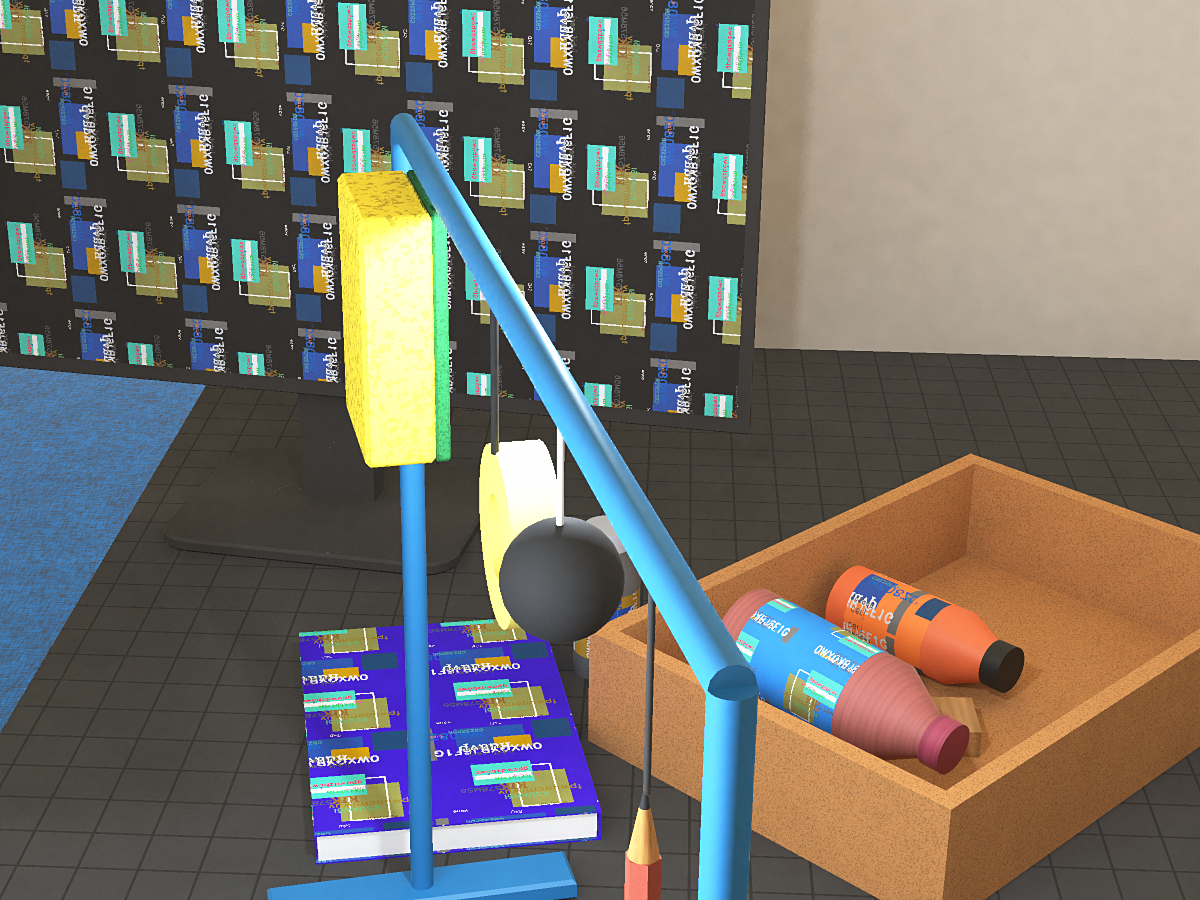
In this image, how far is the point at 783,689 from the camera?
1.156 metres

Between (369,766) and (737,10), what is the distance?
0.530 metres

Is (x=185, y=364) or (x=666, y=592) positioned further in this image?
(x=185, y=364)

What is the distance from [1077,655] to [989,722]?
0.367 ft

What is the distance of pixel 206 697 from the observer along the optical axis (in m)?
1.271

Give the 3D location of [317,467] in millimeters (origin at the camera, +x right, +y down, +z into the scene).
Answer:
(-209, 13, 1512)

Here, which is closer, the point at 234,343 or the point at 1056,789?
the point at 1056,789

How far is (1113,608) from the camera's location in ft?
4.535

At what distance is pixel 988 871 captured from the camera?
1084 millimetres

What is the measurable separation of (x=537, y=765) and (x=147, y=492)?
20.03 inches

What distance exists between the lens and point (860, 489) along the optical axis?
1.571 m

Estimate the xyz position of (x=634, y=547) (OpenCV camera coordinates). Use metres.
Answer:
(0.009, 0.025, 0.520)

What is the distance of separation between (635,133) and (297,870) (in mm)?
536

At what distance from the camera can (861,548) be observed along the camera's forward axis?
1.361 metres

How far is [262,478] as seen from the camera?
1.550 meters

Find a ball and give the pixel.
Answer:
(561, 579)

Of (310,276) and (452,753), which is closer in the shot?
(452,753)

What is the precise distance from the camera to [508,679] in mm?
1260
